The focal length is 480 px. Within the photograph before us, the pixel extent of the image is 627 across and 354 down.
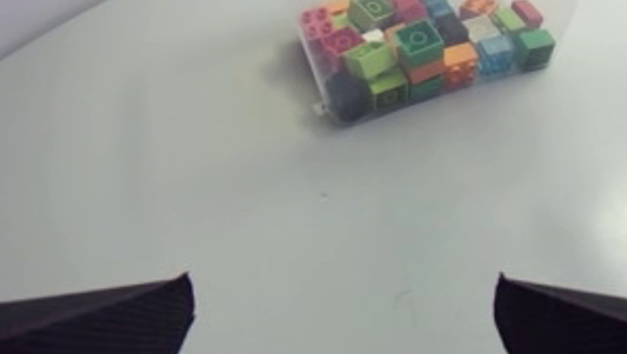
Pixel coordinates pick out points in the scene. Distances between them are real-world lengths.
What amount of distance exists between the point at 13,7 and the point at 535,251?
28.35 inches

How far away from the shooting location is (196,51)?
509mm

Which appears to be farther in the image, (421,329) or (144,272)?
(144,272)

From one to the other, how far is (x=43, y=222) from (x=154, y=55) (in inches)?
8.93

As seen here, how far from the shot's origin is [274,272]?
351 millimetres

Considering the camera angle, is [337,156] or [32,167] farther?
[32,167]

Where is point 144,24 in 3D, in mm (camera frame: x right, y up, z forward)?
(-220, 194, 565)

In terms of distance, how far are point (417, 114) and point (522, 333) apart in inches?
13.16

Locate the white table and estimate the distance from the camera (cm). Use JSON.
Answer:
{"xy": [322, 224], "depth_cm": 36.6}

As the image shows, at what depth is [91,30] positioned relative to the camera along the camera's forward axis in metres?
0.586

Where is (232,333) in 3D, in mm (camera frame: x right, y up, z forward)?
(-59, -113, 330)

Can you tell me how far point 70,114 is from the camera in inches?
19.45

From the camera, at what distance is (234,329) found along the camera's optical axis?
331 millimetres

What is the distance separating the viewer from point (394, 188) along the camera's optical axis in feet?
1.221

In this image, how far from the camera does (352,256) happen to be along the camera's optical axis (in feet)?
1.139

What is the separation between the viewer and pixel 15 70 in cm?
57.7

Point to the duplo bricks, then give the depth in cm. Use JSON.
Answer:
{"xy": [423, 32], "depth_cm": 33.8}

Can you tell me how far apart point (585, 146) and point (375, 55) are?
19.7 cm

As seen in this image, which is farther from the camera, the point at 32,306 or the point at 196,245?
the point at 196,245
